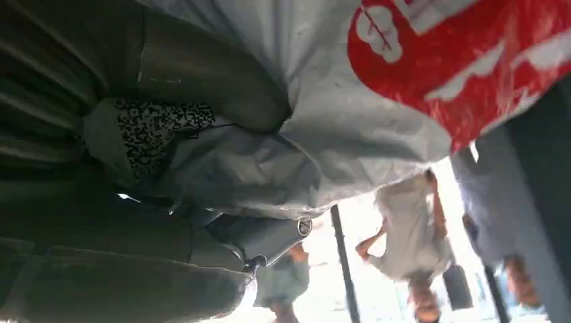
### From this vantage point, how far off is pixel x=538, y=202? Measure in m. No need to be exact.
0.24 m.

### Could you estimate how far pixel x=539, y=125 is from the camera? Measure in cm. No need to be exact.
26 cm.

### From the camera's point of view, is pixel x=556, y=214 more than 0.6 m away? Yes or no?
No.

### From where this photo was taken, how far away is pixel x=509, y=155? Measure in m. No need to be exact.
0.26 m.

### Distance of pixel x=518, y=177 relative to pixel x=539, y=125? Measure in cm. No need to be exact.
5 cm.

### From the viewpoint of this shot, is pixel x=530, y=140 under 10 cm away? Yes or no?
No.

